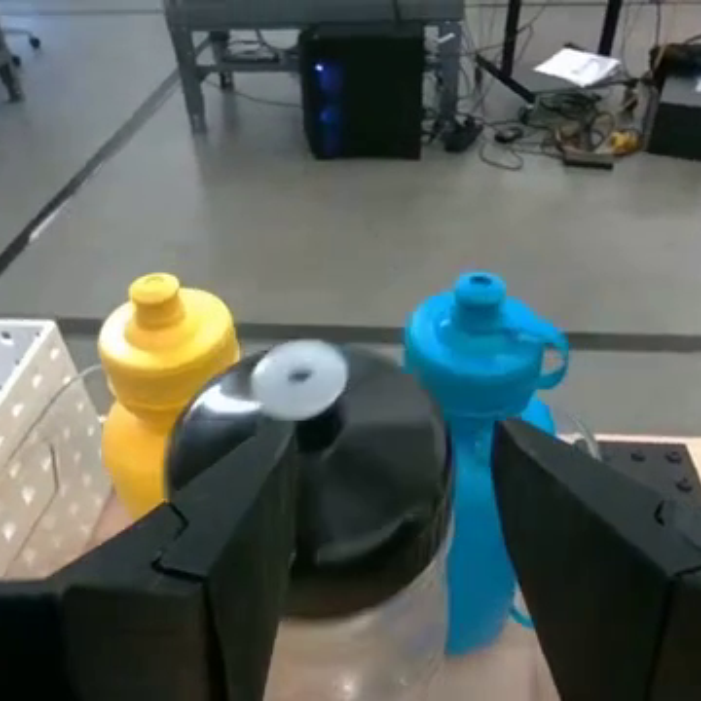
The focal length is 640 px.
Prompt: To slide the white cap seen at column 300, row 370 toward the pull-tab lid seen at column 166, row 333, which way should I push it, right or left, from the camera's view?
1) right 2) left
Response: 2)

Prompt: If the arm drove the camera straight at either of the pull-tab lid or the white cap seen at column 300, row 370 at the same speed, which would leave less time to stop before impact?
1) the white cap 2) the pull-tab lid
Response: 1)

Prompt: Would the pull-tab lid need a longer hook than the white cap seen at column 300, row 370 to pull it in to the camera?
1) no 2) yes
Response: 2)

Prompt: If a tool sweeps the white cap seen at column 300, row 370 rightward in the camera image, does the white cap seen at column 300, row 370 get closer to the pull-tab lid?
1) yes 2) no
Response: 2)

